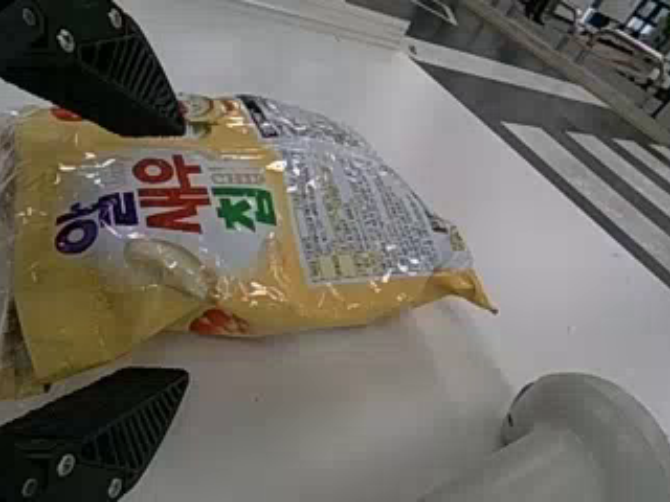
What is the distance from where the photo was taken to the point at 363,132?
45.3cm

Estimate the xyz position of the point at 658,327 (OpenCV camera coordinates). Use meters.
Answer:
(0.288, 0.068, 0.393)

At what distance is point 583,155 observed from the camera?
11.656 ft

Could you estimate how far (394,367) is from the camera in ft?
0.832

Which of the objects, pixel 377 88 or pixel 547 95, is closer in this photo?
pixel 377 88

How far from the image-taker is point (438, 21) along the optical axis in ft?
17.258

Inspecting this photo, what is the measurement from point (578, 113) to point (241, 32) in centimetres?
503.0

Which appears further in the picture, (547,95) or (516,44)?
(516,44)

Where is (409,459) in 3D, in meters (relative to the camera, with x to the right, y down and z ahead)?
(0.036, 0.100, 0.217)

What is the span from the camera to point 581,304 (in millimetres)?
371

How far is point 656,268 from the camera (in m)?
2.481

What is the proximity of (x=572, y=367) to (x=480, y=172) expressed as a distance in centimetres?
24.8

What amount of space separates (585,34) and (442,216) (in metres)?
8.179

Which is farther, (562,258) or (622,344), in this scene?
(562,258)

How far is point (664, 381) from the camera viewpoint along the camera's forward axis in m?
0.336

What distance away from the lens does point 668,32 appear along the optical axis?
11.760 meters

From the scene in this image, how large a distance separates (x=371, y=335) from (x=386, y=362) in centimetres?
1.9

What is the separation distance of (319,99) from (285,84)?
0.124 ft

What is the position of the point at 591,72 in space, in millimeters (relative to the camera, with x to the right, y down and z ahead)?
(3837, -2683, 6633)

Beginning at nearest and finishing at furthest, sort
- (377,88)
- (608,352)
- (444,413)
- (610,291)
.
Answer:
(444,413) → (608,352) → (610,291) → (377,88)

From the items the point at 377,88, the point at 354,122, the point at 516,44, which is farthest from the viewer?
the point at 516,44

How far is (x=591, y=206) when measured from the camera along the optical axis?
2.802m

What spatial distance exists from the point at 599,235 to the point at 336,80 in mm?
346
